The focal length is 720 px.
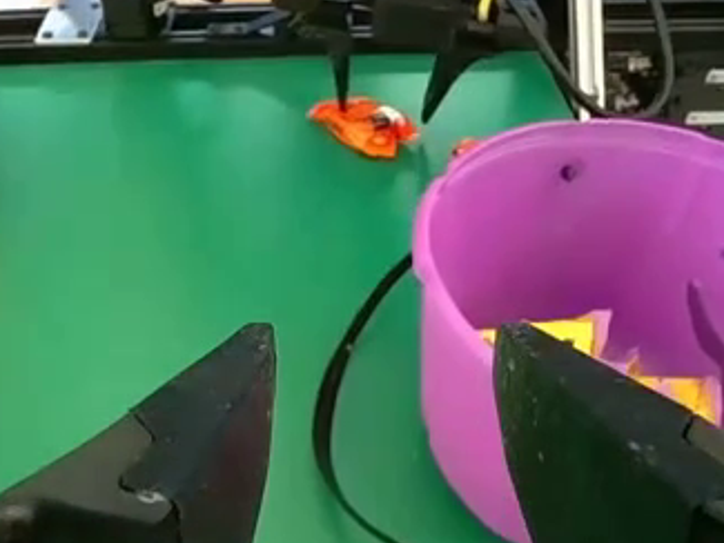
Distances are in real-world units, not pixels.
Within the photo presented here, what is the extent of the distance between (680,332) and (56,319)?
33.6 centimetres

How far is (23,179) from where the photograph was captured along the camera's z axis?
48.8 cm

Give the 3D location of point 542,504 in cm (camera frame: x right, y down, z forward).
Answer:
(2.1, 2.8, 9.0)

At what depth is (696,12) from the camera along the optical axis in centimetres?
67.0

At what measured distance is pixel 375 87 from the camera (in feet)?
1.92

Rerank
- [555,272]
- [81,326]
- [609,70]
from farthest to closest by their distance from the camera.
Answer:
[609,70] → [81,326] → [555,272]

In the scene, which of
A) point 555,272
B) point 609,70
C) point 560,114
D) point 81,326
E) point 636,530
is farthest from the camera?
point 609,70

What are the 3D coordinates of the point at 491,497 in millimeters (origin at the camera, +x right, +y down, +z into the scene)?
(50, 90, 298)

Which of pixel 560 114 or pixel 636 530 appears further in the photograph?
pixel 560 114

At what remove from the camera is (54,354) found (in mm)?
389

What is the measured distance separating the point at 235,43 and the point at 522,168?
359 mm

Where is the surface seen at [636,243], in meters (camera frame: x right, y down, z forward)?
(0.132, -0.014, 0.364)

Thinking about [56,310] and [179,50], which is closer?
[56,310]

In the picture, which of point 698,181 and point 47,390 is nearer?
point 698,181

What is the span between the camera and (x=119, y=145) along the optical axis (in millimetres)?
520

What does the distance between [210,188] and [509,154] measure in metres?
0.24

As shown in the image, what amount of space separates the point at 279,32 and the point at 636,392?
0.58 metres

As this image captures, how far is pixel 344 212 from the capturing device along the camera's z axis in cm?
48.1

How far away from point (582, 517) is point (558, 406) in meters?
0.01

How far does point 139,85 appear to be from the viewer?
1.886 ft

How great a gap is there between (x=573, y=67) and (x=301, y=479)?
0.40m

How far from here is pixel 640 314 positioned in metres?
0.38

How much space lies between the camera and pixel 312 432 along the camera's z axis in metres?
0.36
